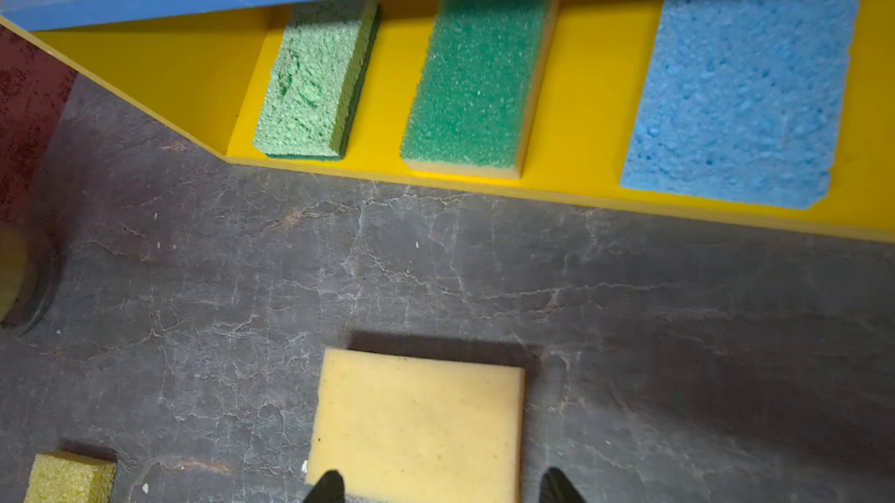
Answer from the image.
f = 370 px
Suppose the gripper grabbed at its current spot and missed the light green sponge at (315, 78); from the camera's view, was the miss to the left or right of the light green sponge at (315, 78)?
=> right
From the camera's view, would pushing the dark green sponge at (478, 78) on its right side make it slide toward the light green sponge at (315, 78)?
=> yes
A caption banner slides in from one edge of the photo. From which edge, bottom or top, must it come to cover the light green sponge at (315, 78) before the tan sponge at (422, 436)?
=> top
